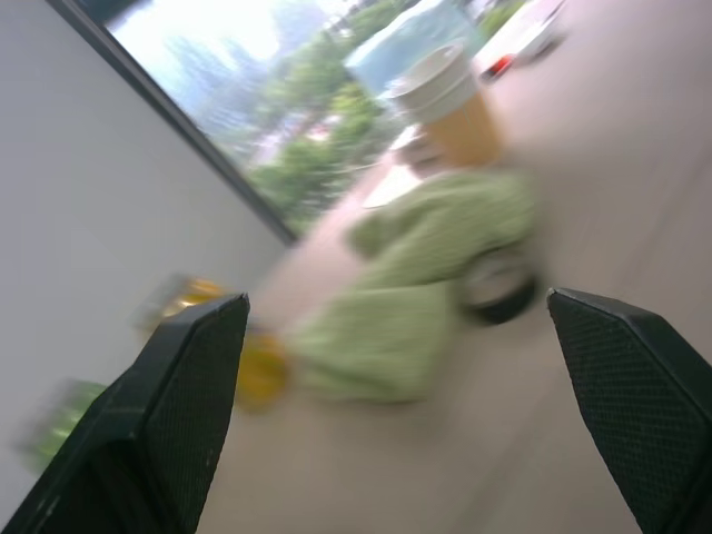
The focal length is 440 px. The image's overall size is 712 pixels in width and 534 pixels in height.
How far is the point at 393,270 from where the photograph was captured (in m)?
0.269

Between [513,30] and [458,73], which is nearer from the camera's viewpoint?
[458,73]

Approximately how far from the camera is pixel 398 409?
0.244 metres

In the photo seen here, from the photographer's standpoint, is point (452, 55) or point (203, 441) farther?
point (452, 55)

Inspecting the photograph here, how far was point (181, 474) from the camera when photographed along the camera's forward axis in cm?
6.5

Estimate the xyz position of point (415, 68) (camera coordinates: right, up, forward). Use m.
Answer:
(0.051, 0.176, 0.381)

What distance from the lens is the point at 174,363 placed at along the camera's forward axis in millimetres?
66

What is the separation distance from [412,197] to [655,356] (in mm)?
276

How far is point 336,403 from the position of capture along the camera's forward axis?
0.276m

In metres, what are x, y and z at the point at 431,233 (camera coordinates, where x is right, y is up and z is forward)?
(0.045, 0.022, 0.265)

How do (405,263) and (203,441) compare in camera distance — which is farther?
(405,263)

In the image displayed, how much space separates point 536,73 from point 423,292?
1.011ft

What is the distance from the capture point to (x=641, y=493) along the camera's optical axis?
0.070 m

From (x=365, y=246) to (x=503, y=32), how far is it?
1.212 ft

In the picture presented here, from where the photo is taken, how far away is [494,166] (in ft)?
1.211

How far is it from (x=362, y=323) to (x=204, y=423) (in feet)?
0.681

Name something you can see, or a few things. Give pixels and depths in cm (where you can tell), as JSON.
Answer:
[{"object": "crumpled green cloth", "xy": [423, 278], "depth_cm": 26.6}, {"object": "yellow can", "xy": [261, 366]}, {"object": "stacked cup", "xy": [452, 105], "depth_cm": 36.0}, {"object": "small black ring", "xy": [494, 288]}]

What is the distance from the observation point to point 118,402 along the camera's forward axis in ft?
0.197
